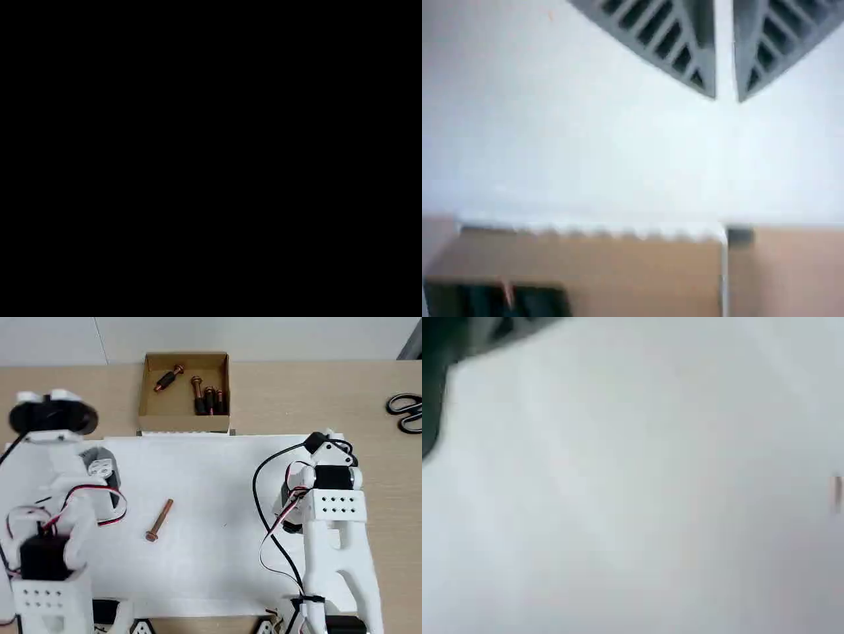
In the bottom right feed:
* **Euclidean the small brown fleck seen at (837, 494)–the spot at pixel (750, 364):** 58 mm
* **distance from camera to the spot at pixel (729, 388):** 184 mm
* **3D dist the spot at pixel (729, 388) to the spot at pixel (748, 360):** 11 mm
